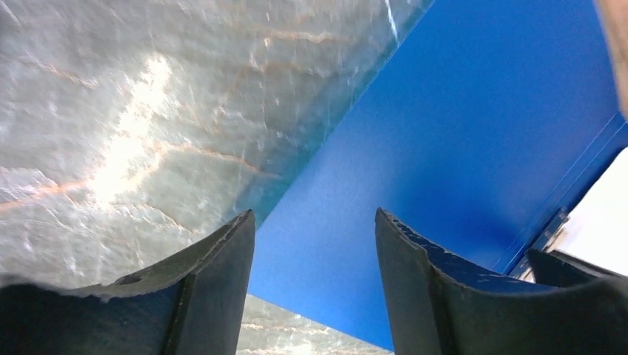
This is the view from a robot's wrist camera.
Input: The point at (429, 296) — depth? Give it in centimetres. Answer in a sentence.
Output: The point at (429, 296) appears at a camera distance of 7.7 cm.
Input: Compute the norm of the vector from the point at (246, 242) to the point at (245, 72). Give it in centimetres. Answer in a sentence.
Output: As the crow flies, the point at (246, 242) to the point at (245, 72) is 12.0 cm.
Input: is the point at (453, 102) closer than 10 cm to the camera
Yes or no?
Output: no
